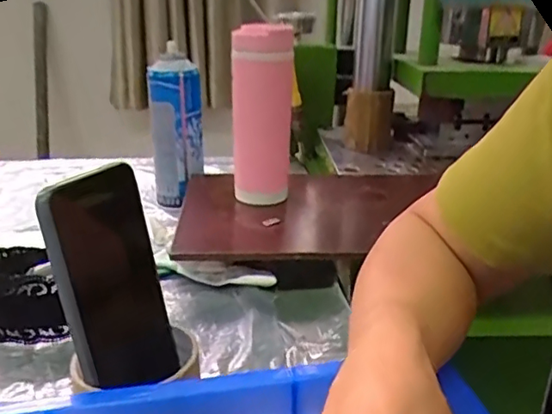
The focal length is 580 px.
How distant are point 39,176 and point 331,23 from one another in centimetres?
55.2

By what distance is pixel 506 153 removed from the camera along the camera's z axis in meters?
0.315

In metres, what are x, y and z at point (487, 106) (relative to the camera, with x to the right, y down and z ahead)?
(0.270, -0.129, 0.744)

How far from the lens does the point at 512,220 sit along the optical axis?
308 mm

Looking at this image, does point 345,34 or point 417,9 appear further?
point 345,34

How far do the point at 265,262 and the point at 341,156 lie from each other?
300 mm

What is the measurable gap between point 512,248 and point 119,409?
0.227 meters

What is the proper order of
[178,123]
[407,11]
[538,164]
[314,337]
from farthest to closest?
[407,11] > [178,123] > [314,337] > [538,164]

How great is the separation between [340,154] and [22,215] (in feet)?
1.442

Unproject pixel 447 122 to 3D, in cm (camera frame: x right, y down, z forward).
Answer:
(22.1, -10.9, 75.0)

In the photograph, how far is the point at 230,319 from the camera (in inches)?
20.03

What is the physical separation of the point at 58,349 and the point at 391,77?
52.3 cm

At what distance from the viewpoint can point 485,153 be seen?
1.110 feet

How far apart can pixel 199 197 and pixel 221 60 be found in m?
1.257

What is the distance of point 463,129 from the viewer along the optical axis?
756mm

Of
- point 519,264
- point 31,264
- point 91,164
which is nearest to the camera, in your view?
point 519,264

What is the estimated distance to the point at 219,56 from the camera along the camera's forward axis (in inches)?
71.11

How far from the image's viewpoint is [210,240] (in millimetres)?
580

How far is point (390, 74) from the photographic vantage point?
2.490ft

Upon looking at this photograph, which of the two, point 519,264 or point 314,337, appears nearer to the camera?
point 519,264

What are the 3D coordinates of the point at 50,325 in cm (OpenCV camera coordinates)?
(-17.9, 9.4, 46.3)

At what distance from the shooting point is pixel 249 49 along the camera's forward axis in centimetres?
57.9

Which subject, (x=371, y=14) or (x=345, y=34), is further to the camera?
(x=345, y=34)
